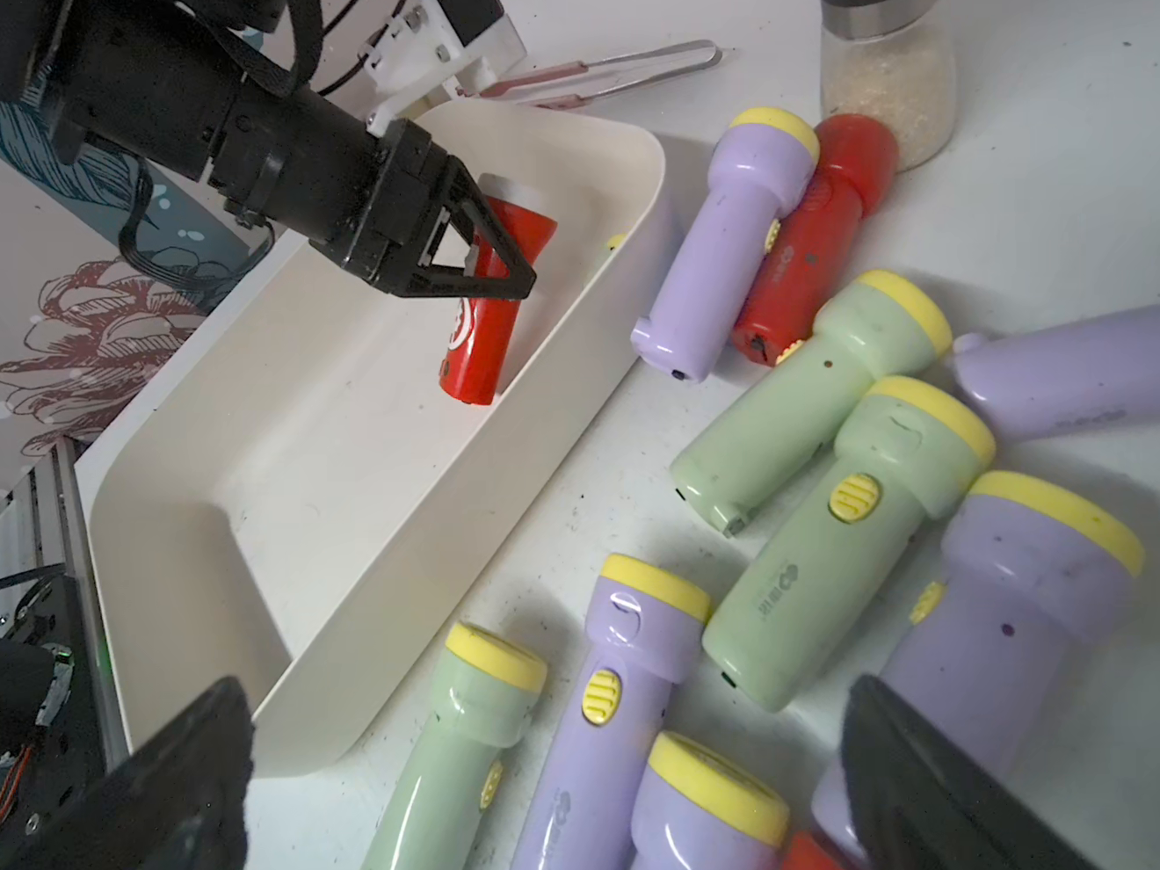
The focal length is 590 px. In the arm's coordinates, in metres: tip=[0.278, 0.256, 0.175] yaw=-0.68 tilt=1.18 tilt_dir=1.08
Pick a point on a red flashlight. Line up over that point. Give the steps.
Red flashlight: at (485, 322)
Where the gripper would land: (716, 790)
Error right in the picture ≈ -0.092 m
Error up in the picture ≈ 0.206 m
Picture right, in the arm's axes = (cos(yaw), sin(yaw)) = (cos(-0.68), sin(-0.68)) = (0.778, -0.629)
Picture up, in the arm's axes = (-sin(yaw), cos(yaw)) = (0.629, 0.778)
Move = error right × picture right + error up × picture up = -0.092 × (0.778, -0.629) + 0.206 × (0.629, 0.778) = (0.058, 0.218) m
New position = tip + move = (0.278, 0.256) + (0.058, 0.218) = (0.336, 0.474) m
Length of the move = √(0.058² + 0.218²) = 0.226 m
Lined up before the move (within 0.02 m)? 0.226 ≥ 0.02, so no
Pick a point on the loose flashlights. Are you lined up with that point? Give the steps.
Loose flashlights: at (839, 487)
Where the gripper would land: (716, 790)
Error right in the picture ≈ 0.059 m
Error up in the picture ≈ 0.083 m
Picture right, in the arm's axes = (cos(yaw), sin(yaw)) = (cos(-0.68), sin(-0.68)) = (0.778, -0.629)
Picture up, in the arm's axes = (-sin(yaw), cos(yaw)) = (0.629, 0.778)
Move = error right × picture right + error up × picture up = 0.059 × (0.778, -0.629) + 0.083 × (0.629, 0.778) = (0.098, 0.027) m
New position = tip + move = (0.278, 0.256) + (0.098, 0.027) = (0.376, 0.283) m
Length of the move = √(0.098² + 0.027²) = 0.102 m
Lined up (within 0.02 m)? 0.102 ≥ 0.02, so no
